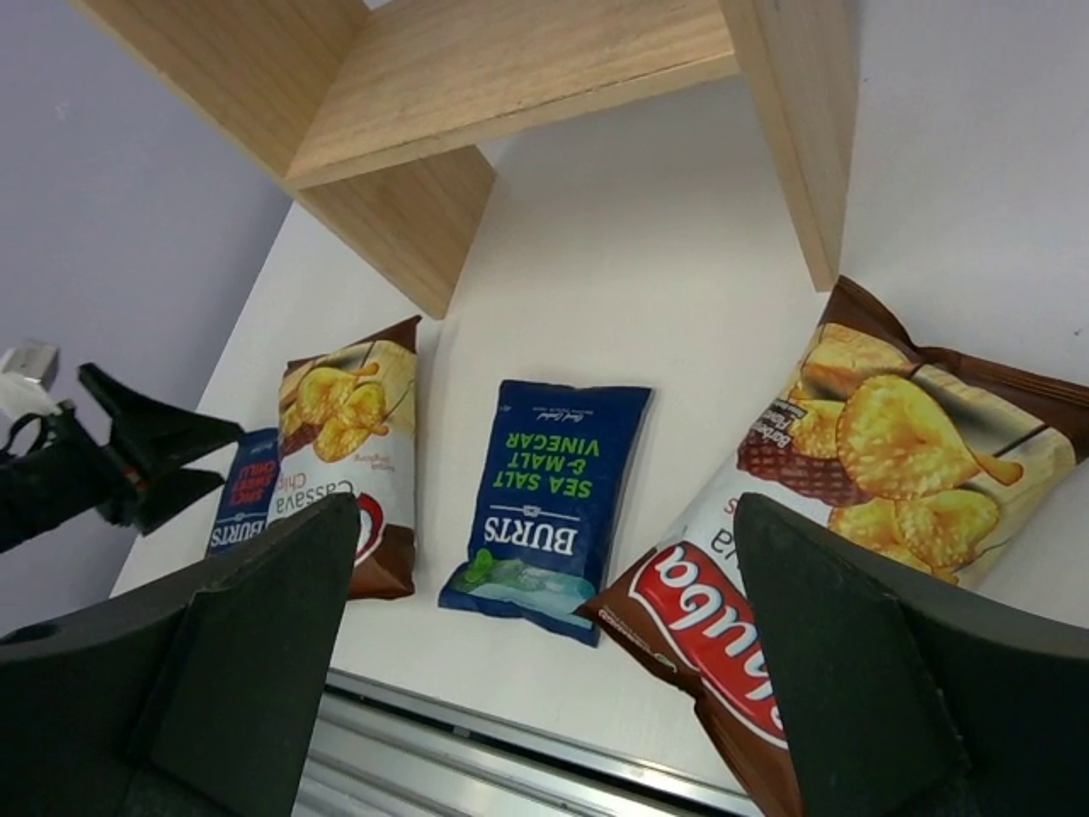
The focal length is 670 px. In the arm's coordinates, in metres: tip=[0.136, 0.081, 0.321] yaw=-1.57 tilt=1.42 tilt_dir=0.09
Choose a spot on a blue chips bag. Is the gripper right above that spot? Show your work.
Blue chips bag: at (562, 438)
Going straight down, the gripper lands at: (817, 686)
Gap right in the picture ≈ -0.147 m
Gap up in the picture ≈ 0.188 m
Picture right, in the arm's axes = (cos(yaw), sin(yaw)) = (cos(-1.57), sin(-1.57)) = (0.001, -1.000)
Picture up, in the arm's axes = (-sin(yaw), cos(yaw)) = (1.000, 0.001)
Move = gap right · picture right + gap up · picture up = -0.147 · (0.001, -1.000) + 0.188 · (1.000, 0.001) = (0.188, 0.147) m
Goal = tip + move = (0.136, 0.081) + (0.188, 0.147) = (0.324, 0.228) m
Length of the move = √(0.188² + 0.147²) = 0.239 m
Lined up (within 0.02 m)? 0.239 ≥ 0.02, so no
